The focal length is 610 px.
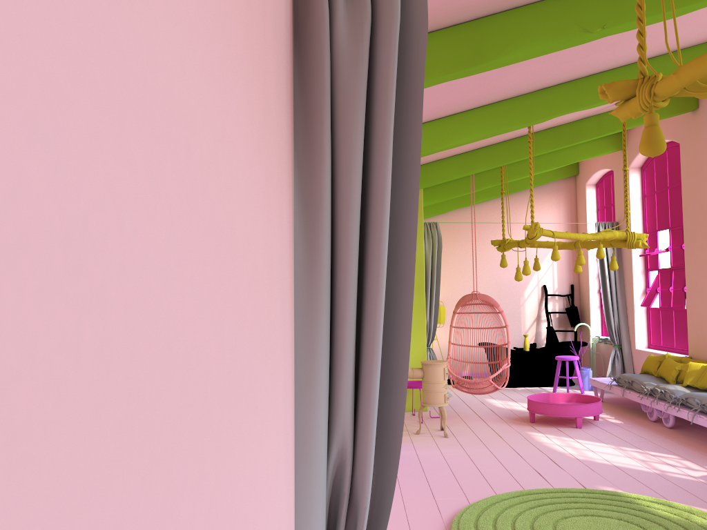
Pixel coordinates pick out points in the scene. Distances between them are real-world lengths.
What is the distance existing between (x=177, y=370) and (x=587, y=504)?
4.55 meters

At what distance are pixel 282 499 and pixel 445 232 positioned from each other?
35.1 feet

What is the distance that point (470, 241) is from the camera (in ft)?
38.6

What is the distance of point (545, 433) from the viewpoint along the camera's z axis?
697cm

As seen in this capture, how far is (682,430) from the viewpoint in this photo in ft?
22.8

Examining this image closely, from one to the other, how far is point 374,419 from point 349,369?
15 centimetres

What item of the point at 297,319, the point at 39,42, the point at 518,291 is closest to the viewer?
the point at 39,42

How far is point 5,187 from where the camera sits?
0.96 ft

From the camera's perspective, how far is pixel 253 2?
1.07 m

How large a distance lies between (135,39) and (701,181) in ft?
27.7

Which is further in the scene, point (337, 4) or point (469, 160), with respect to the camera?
point (469, 160)

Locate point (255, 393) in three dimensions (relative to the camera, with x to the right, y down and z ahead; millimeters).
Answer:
(-161, 199, 1003)

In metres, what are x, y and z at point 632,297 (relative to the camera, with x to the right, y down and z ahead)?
(4.33, 0.39, 9.52)

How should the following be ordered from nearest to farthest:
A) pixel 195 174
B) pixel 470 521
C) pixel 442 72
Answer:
pixel 195 174
pixel 442 72
pixel 470 521

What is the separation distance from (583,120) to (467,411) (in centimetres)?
407

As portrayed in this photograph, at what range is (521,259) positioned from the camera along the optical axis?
11.8 metres

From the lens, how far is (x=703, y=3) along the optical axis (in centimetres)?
356

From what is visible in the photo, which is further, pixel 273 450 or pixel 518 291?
pixel 518 291

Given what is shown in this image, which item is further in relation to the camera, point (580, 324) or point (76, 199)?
point (580, 324)

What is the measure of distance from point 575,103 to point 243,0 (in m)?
5.20

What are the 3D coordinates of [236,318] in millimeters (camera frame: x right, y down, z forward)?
(-164, 65, 857)

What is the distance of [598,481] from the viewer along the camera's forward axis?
5.12 metres

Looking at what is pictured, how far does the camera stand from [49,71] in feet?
1.11
